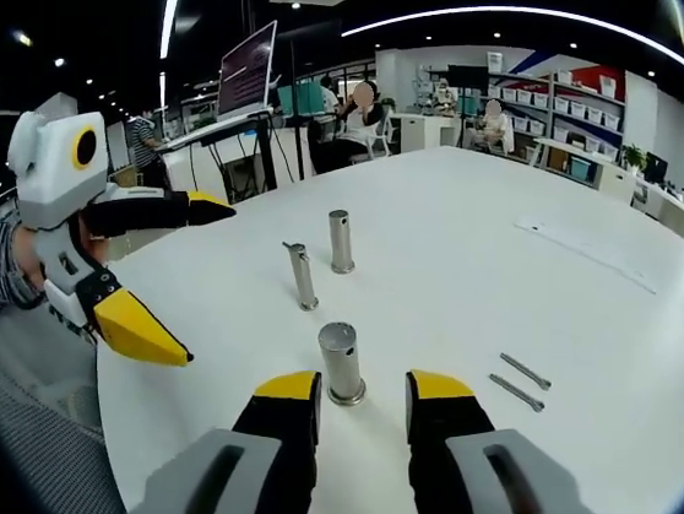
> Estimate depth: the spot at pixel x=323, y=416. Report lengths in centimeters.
roughly 14.7 cm
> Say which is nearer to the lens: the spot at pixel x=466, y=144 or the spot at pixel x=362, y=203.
the spot at pixel x=362, y=203
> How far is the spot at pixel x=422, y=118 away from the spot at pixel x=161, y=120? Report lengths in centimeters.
roughly 435.7 cm
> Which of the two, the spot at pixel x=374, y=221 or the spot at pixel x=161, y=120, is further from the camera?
the spot at pixel x=161, y=120
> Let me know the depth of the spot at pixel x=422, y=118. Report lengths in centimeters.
roughly 283.8 cm
